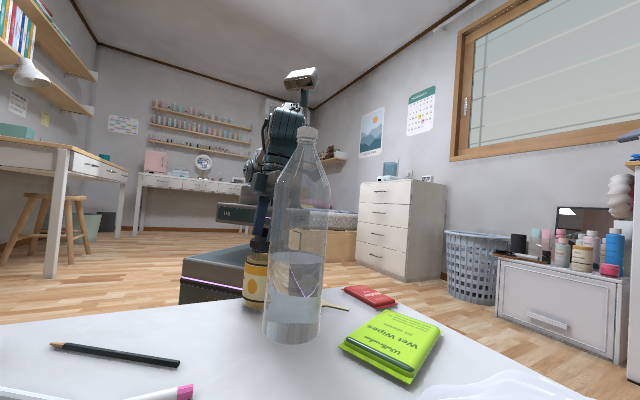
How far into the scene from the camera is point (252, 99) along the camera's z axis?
380.3 cm

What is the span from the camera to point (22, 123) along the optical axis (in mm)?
1790

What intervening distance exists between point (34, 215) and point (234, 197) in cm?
201.0

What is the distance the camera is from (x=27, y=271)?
1.364 m

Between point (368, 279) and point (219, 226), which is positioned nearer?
point (368, 279)

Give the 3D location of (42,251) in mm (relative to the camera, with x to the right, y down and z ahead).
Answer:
(-2115, 393, 1794)

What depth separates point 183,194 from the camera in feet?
11.002

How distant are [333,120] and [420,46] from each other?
62.79 inches

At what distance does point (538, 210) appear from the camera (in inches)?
56.76

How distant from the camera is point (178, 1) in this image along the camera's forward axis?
218.1cm

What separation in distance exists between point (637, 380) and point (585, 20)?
1816 mm

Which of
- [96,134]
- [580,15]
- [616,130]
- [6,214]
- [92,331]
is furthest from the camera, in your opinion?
[96,134]

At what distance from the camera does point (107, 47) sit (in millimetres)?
2927

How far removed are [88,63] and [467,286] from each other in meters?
4.389

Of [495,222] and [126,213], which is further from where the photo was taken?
[126,213]

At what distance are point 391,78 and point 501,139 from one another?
4.685 ft

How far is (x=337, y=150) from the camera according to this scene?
3286mm

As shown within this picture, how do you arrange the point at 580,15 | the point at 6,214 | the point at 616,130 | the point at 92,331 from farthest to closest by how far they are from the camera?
the point at 6,214, the point at 580,15, the point at 616,130, the point at 92,331

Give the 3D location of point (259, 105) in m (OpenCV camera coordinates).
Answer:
(-0.992, -1.549, 3.859)

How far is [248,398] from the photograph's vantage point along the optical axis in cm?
24.1

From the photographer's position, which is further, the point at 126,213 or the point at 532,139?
the point at 126,213

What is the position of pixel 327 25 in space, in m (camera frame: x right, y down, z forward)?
(0.074, -1.720, 2.321)

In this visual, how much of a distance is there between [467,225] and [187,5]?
3.150 metres
